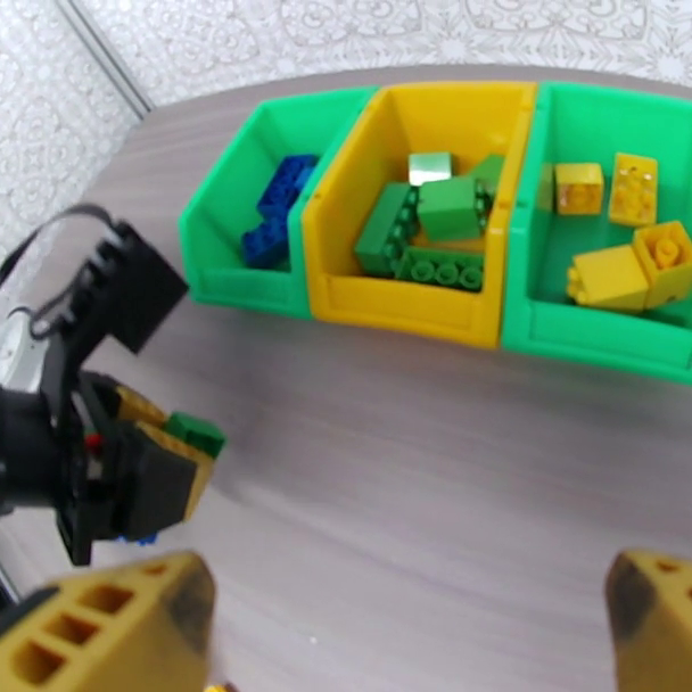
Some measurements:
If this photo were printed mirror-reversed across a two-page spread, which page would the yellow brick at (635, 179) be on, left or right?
left
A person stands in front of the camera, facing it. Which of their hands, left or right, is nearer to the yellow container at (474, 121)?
left
